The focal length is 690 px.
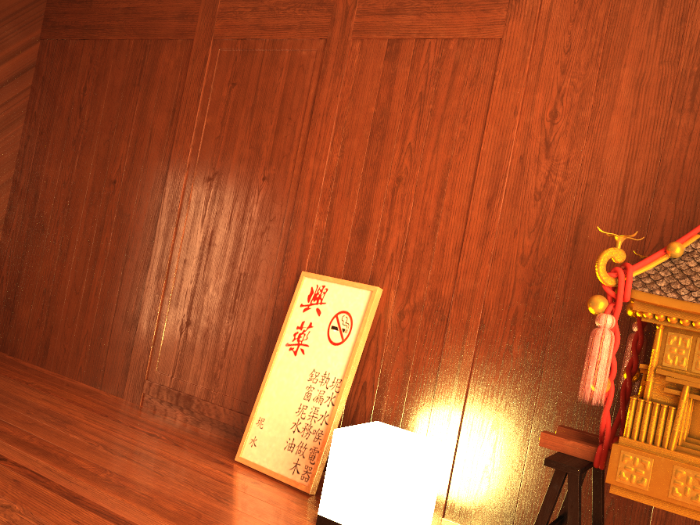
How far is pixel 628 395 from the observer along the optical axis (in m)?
2.02

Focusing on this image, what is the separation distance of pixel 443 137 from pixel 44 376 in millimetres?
2384

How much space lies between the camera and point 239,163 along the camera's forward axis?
321 centimetres

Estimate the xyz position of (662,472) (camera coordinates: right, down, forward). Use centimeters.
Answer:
(77, 52, 167)

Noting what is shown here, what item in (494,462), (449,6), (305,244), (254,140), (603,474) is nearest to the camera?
(603,474)

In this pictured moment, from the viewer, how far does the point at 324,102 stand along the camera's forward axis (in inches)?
117

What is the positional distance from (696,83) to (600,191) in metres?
0.45

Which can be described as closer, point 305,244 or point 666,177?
point 666,177

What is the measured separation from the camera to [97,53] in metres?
3.84

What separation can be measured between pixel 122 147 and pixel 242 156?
0.82 m

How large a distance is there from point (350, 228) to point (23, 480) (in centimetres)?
144

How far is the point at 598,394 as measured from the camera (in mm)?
1691

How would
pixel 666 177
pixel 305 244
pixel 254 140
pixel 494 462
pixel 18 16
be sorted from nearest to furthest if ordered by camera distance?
pixel 666 177
pixel 494 462
pixel 305 244
pixel 254 140
pixel 18 16

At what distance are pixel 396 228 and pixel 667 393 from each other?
4.15 ft

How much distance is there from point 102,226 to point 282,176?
1163mm

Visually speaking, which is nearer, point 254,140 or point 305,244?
point 305,244

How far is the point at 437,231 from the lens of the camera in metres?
2.62

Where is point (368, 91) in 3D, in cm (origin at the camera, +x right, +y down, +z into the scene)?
(8, -71, 286)

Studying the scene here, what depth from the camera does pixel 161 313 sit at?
133 inches

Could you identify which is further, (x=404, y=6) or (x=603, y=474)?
(x=404, y=6)

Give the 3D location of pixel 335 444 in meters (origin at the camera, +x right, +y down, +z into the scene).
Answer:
(-0.05, 0.59, 2.25)

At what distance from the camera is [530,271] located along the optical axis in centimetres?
241

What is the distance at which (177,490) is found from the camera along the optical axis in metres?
2.35
